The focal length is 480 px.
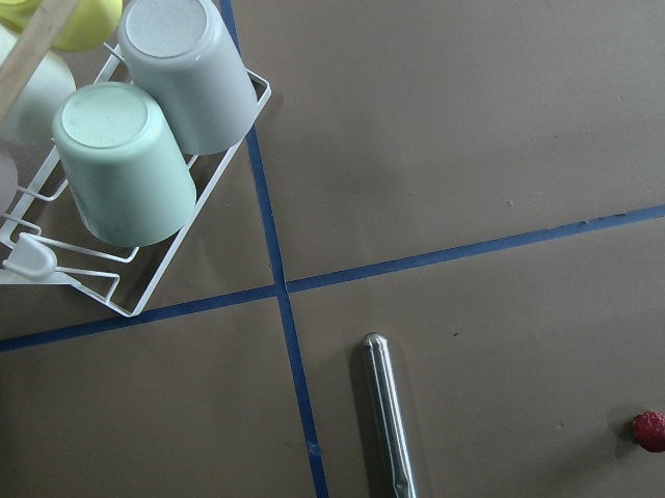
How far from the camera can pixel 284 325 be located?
1.320ft

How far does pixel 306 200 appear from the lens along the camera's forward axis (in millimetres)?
410

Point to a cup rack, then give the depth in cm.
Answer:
[37, 263], 24.9 cm

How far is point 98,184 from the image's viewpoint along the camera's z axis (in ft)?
0.865

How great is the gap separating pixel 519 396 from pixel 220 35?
350 mm

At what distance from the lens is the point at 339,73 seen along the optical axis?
1.369 feet

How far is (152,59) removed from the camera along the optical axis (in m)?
0.254

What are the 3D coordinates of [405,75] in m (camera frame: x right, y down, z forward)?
(0.063, -0.153, 0.418)

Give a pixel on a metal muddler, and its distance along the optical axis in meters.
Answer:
(391,415), 0.380 meters

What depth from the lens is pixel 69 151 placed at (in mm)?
249

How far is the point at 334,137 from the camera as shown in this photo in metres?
0.413

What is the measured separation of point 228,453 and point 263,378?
0.067 m

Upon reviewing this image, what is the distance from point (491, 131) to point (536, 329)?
17.3 centimetres

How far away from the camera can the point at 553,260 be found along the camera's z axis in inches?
16.10

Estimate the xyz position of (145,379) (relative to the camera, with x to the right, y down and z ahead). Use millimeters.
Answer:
(-154, 105, 398)

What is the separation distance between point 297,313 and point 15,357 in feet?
0.773
